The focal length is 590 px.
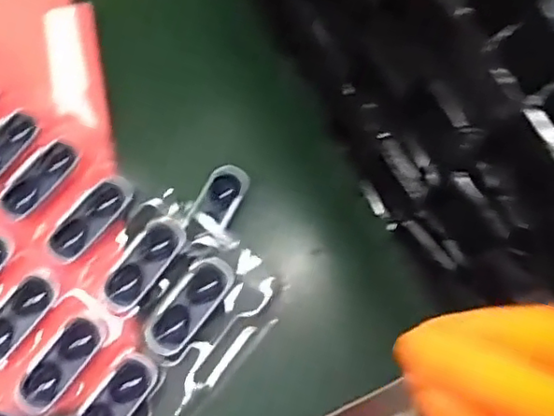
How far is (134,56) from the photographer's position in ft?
1.601

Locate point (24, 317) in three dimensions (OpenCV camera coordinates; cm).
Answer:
(-14.7, 6.3, 32.7)

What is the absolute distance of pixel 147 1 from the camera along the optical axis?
1.545 feet

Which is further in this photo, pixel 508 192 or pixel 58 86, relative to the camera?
pixel 58 86

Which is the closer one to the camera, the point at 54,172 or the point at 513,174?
the point at 513,174

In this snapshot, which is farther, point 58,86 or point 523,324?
point 58,86

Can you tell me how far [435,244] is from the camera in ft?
1.050

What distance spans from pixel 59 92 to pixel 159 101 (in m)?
0.128

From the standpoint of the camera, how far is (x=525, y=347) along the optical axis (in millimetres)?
165

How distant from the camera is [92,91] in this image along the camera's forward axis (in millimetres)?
390

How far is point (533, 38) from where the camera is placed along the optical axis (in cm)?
23.8

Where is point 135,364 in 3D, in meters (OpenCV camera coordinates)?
(-0.081, 0.089, 0.327)

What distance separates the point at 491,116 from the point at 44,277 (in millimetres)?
250

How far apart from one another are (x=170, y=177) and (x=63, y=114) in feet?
0.513

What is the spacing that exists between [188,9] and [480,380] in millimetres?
397

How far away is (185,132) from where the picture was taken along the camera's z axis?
0.519 metres

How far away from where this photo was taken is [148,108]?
506 mm

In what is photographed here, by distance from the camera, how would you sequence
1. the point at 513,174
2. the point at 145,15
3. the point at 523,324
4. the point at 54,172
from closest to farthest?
the point at 523,324, the point at 513,174, the point at 54,172, the point at 145,15

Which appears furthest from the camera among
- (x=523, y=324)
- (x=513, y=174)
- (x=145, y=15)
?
(x=145, y=15)

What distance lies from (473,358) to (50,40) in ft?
1.145

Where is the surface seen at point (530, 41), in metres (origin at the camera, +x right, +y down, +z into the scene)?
(0.093, -0.062, 0.238)

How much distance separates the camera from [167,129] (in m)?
0.516

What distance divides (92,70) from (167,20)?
0.363ft
